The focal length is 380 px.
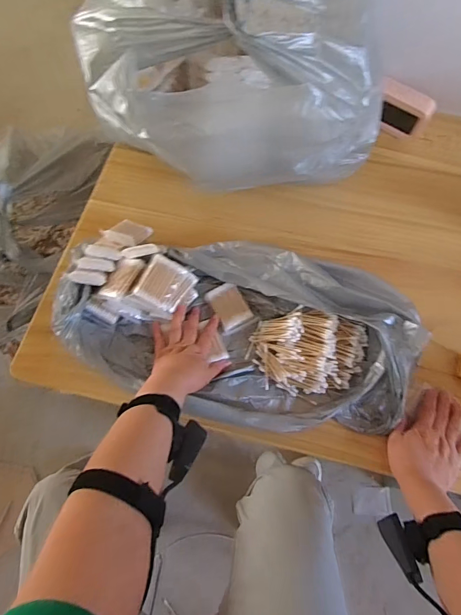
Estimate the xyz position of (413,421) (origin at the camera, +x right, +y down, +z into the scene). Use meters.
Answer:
(0.282, 0.176, 0.591)

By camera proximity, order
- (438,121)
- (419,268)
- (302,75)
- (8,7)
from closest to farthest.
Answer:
(302,75)
(419,268)
(438,121)
(8,7)

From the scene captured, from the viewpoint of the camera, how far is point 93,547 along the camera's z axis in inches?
11.39

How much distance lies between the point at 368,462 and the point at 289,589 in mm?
206

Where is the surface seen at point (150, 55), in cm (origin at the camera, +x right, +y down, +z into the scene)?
(-11.1, -34.9, 53.2)

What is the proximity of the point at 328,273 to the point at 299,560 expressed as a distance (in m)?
0.414

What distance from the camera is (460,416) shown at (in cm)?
60.0

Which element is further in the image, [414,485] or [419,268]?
[419,268]

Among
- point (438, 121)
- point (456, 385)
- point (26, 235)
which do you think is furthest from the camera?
point (26, 235)

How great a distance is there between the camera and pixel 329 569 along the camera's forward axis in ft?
1.719

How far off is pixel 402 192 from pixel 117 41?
0.588m

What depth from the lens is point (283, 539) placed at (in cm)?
52.1

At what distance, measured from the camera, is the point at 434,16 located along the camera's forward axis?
2.843ft

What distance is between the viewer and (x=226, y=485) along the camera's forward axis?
1080mm

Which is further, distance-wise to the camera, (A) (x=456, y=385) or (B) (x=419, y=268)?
(B) (x=419, y=268)

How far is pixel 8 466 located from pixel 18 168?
810mm

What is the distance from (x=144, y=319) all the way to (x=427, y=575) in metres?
0.515

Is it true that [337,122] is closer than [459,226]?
Yes

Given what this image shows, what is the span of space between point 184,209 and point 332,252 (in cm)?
30.5

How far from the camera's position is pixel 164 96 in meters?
0.491

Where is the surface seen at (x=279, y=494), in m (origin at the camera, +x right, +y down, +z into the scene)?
(0.069, 0.265, 0.543)

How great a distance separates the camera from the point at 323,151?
60.1cm

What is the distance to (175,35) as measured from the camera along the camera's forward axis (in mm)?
525
